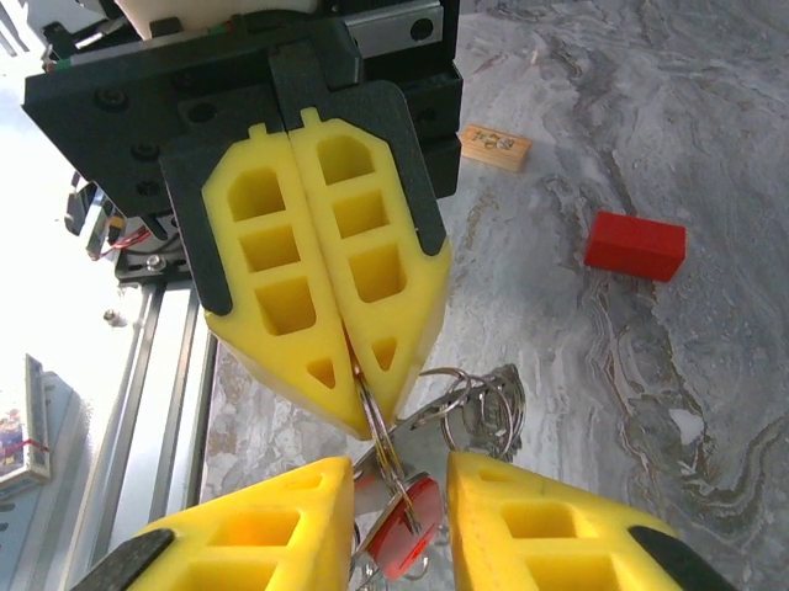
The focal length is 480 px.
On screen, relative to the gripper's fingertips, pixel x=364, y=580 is lower.
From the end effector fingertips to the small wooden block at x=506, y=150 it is 0.373m.
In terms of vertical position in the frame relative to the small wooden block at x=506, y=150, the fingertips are further down.
